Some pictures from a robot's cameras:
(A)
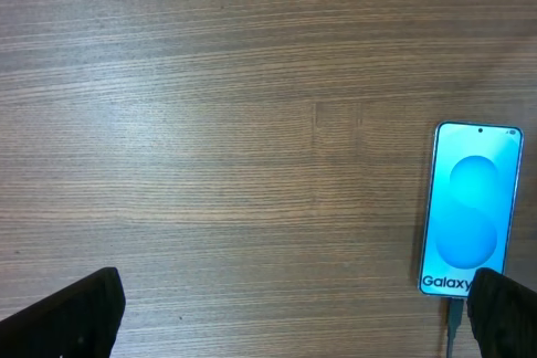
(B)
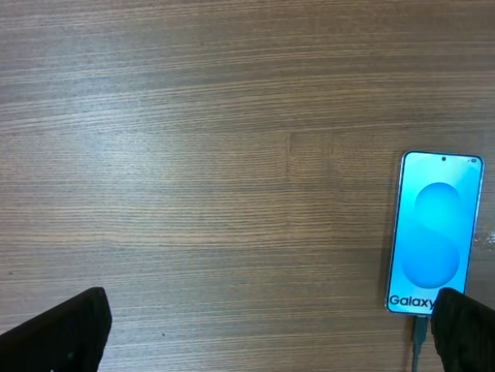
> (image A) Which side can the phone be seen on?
Right
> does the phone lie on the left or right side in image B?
Right
